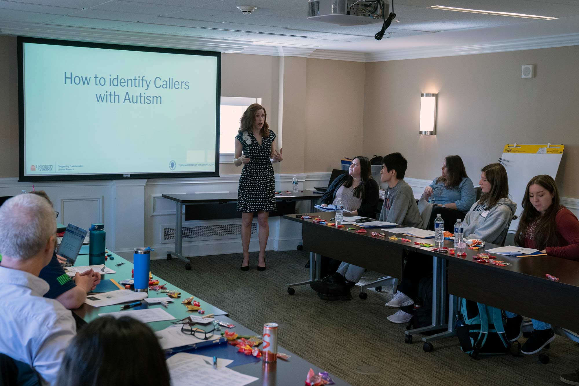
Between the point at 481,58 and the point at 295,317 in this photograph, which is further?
the point at 481,58

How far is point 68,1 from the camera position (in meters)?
4.30

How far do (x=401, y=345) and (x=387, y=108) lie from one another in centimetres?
421

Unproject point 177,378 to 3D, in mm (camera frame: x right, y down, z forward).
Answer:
(-345, 570, 1693)

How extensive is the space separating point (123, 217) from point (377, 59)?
4.00m

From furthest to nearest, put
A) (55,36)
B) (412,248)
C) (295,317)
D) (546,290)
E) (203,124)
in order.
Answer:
1. (203,124)
2. (55,36)
3. (295,317)
4. (412,248)
5. (546,290)

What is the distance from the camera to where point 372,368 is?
3.65 metres

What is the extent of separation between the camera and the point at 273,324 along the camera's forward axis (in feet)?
6.38

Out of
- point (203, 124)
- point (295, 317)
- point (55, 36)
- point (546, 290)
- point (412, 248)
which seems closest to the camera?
point (546, 290)

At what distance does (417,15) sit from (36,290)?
3.78 metres

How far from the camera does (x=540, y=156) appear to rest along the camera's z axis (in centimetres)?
571

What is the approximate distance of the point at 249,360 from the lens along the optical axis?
6.18 ft

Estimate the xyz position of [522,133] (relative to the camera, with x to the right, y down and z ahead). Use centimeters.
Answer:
(252, -64, 596)

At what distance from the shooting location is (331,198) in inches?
235

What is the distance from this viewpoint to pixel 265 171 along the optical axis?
607 centimetres

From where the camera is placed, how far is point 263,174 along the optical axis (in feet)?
19.9

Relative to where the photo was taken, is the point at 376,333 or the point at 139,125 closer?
the point at 376,333

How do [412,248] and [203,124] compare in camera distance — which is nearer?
[412,248]

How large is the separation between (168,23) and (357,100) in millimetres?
3284

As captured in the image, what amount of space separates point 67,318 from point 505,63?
5681mm

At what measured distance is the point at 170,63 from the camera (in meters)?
6.45

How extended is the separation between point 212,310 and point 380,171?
14.0 feet

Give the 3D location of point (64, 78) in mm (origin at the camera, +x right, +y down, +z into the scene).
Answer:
(-2375, -1211, 5824)
